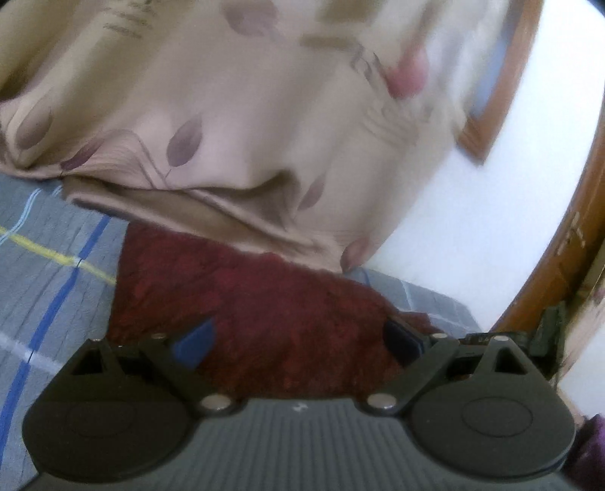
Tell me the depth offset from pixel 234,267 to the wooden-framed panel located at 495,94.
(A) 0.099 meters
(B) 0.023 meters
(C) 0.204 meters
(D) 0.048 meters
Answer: C
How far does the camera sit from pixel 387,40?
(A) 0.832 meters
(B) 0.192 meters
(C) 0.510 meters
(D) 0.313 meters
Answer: D
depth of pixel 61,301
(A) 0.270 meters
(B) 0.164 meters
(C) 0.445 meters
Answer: B
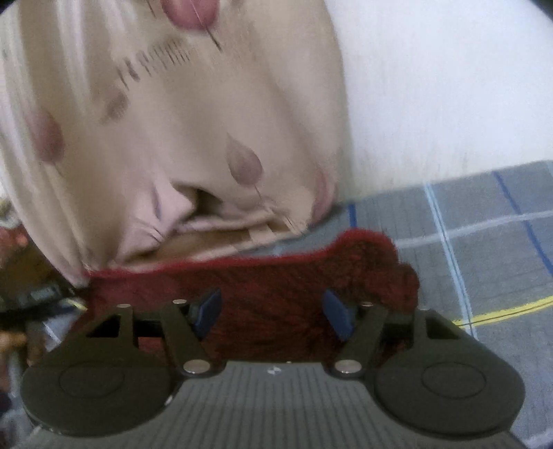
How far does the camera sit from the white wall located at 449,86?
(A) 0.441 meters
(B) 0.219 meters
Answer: B
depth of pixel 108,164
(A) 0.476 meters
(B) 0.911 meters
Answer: A
